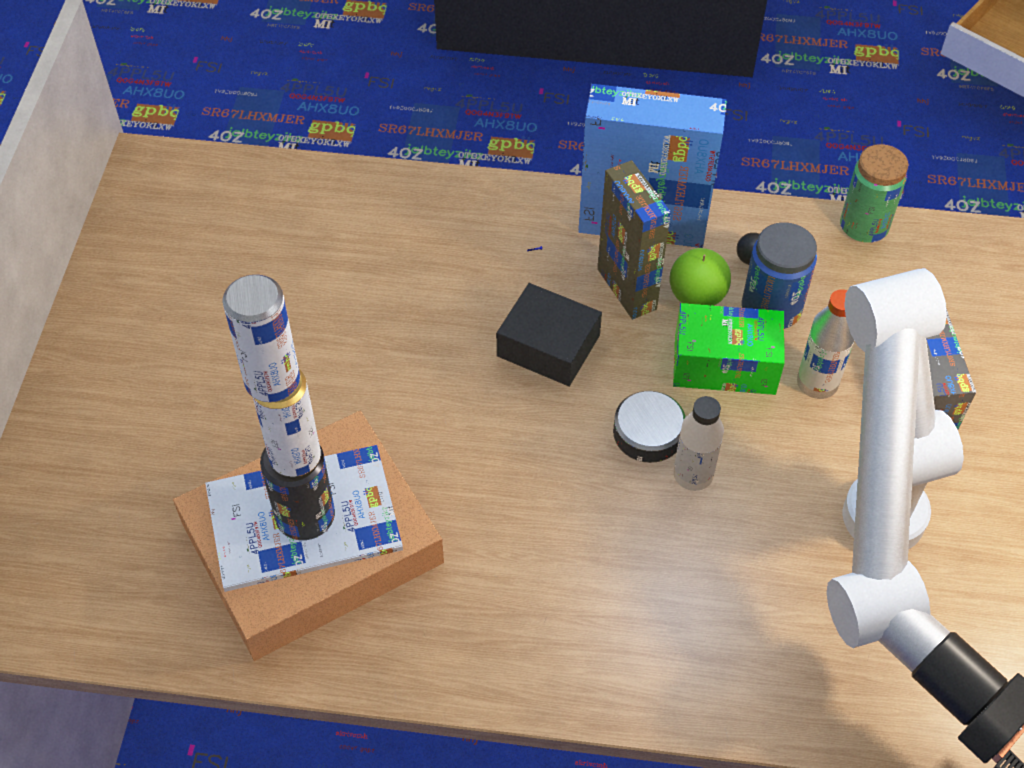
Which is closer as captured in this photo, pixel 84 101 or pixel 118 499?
pixel 118 499

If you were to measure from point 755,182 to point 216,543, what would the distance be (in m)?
1.752

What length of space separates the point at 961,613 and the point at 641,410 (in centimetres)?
42.5

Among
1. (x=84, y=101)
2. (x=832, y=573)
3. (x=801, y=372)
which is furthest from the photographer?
(x=84, y=101)

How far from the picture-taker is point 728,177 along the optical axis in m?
2.998

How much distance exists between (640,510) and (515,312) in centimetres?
29.3

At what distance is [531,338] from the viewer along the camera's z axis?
174.4cm

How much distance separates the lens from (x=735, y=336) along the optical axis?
172.5cm

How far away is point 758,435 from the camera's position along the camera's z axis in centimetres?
172.6

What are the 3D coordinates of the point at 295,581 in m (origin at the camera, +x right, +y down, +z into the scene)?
(-0.233, 0.213, 1.550)

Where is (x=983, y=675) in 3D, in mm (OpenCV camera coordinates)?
(458, 283, 1395)

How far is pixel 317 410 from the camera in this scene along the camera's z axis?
174.5 centimetres

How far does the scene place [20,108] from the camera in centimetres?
171.8

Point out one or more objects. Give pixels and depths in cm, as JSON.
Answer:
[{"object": "bottle", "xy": [826, 350], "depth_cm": 167.6}, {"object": "can", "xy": [648, 426], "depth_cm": 169.1}]

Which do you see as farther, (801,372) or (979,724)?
(801,372)

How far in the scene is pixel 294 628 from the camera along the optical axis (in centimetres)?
155.2

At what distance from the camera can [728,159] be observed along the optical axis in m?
3.027

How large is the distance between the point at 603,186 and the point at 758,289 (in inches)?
9.37
